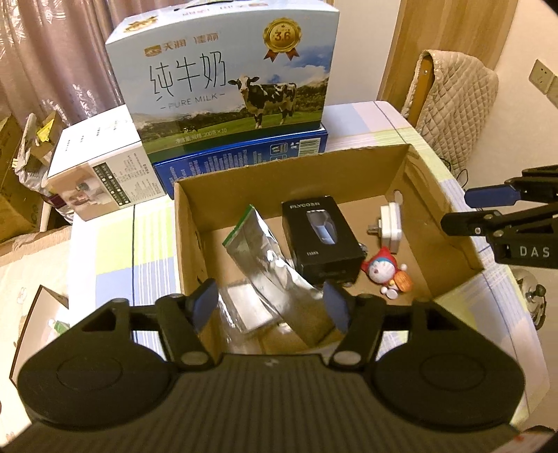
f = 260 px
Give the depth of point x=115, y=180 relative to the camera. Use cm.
~37.8cm
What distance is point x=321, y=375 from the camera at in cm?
~5.4cm
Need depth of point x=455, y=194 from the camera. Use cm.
~46.8cm
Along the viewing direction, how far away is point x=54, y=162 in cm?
~32.5cm
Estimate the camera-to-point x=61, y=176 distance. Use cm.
~31.8cm
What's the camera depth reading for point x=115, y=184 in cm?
~38.7cm
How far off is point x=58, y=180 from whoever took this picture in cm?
~32.1cm
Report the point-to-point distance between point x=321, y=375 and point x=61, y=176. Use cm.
~45.5cm
